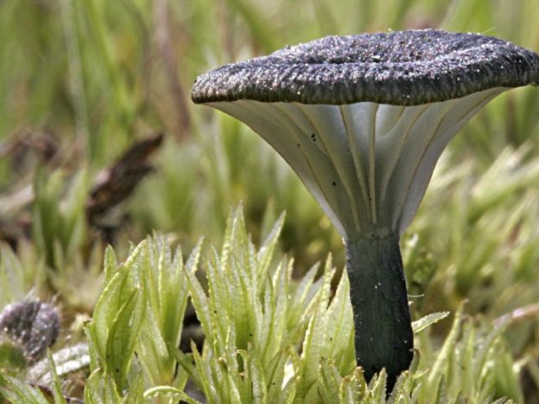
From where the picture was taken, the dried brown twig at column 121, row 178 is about eight centimetres away.
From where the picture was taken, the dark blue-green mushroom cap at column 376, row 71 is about five centimetres away.
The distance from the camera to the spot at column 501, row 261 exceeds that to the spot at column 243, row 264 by two centimetres.
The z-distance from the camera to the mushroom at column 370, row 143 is six centimetres.
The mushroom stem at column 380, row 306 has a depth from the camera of six centimetres.
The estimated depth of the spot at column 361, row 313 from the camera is six centimetres.
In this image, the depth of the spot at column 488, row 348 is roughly six centimetres.
